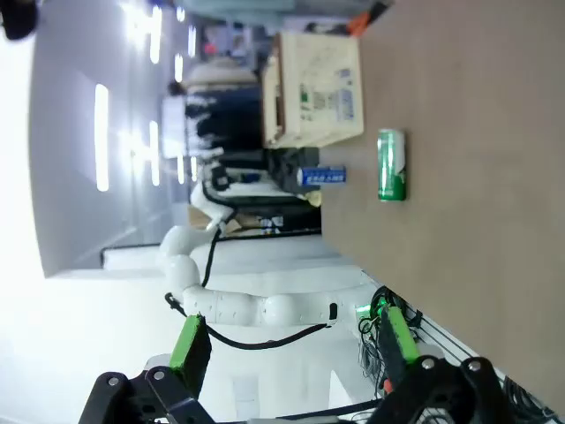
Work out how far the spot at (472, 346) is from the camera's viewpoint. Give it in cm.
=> 40.0 cm
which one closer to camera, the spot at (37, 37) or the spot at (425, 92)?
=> the spot at (425, 92)
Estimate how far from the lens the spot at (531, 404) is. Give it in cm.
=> 35.2 cm
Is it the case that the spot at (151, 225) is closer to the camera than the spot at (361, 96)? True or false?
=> false
